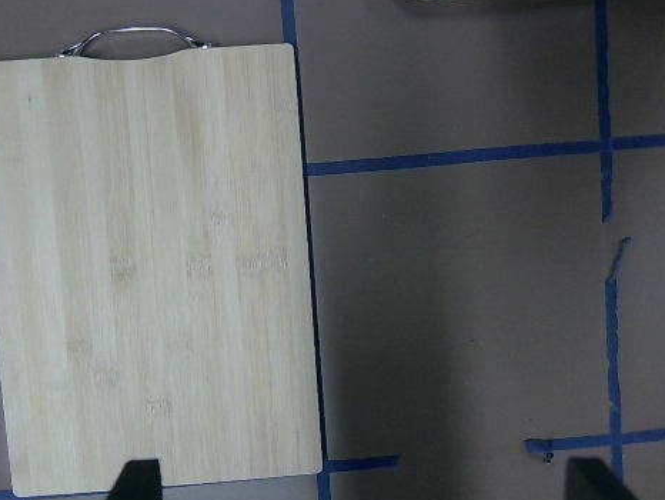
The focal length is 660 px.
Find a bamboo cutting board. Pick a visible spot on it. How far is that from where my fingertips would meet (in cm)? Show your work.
Where the fingertips would meet: pixel (357, 475), depth ≈ 16.0 cm
Bamboo cutting board: pixel (144, 265), depth ≈ 50.6 cm
Forward = object depth - fingertip depth = 50.6 - 16.0 = 34.6 cm
Right of the fingertips ≈ -13.7 cm
Down from the fingertips ≈ -3.5 cm
Straight-line distance = √(forward² + right² + down²) = √(34.6² + (-13.7)² + (-3.5)²) = 37.4 cm
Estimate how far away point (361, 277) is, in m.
0.519
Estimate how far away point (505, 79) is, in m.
0.508
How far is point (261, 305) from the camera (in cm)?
51.1
